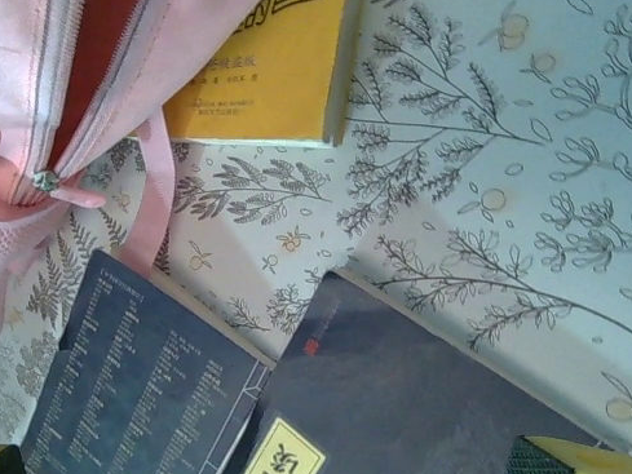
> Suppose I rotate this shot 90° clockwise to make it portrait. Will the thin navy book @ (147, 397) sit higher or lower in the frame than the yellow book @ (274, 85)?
higher
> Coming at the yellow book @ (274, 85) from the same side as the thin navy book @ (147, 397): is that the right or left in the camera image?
left
